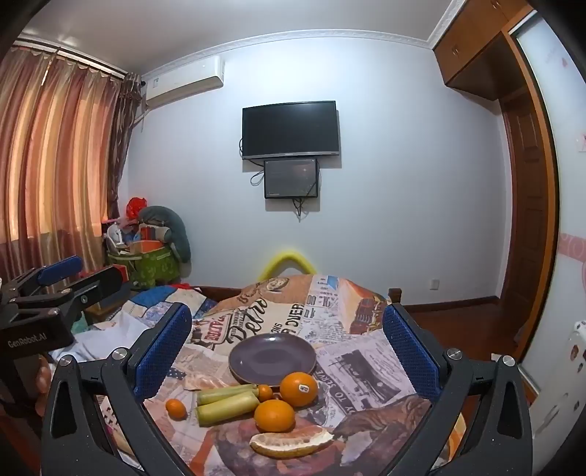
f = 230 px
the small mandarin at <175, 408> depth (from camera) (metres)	0.26
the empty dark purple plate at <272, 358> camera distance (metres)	0.48
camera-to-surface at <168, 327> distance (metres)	0.09
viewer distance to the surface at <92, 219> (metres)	1.39
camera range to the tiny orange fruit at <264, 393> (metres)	0.34
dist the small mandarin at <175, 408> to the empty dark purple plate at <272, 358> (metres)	0.26
